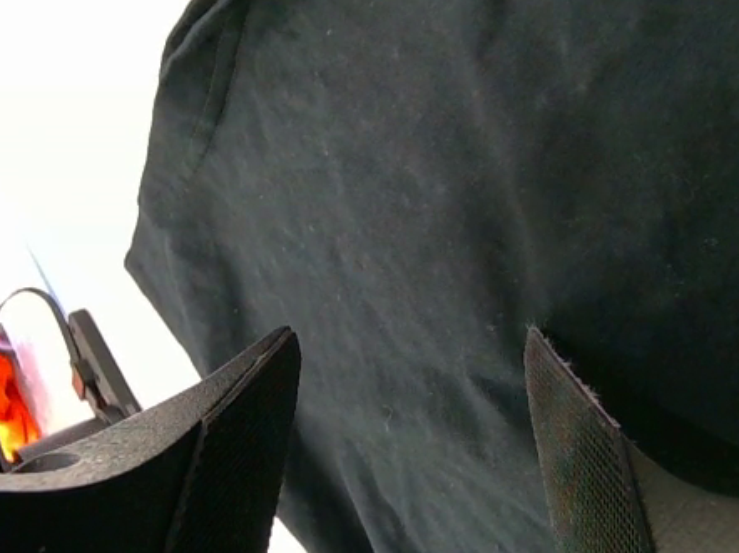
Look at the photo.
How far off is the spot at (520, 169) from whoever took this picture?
That's 5.3 in.

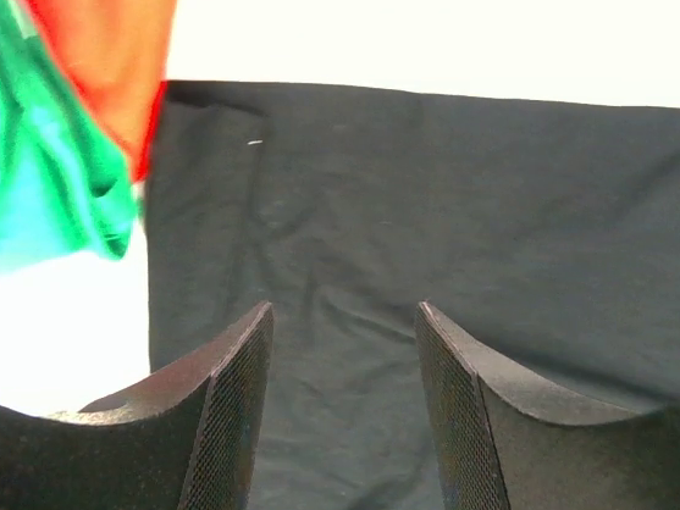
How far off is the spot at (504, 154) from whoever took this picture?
That's 10.4 in.

